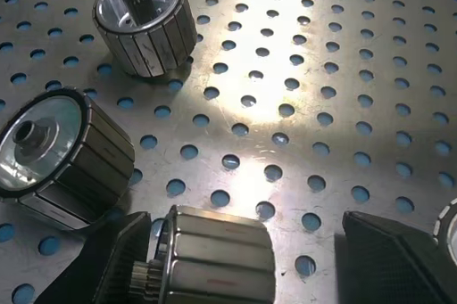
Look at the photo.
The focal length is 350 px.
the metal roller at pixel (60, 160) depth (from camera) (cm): 9.0
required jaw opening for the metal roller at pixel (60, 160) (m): 0.040
